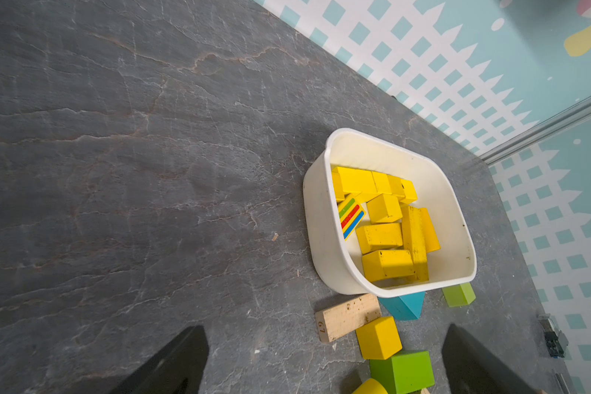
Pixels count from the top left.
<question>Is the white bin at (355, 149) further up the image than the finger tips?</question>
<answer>Yes</answer>
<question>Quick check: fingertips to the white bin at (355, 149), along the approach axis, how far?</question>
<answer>22.5 centimetres</answer>
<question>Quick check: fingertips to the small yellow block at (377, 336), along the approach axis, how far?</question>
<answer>9.2 centimetres</answer>
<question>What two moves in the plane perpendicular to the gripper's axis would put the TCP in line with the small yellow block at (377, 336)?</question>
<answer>5.1 centimetres to the right; 12.3 centimetres down</answer>
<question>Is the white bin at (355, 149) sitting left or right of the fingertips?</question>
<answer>Right</answer>
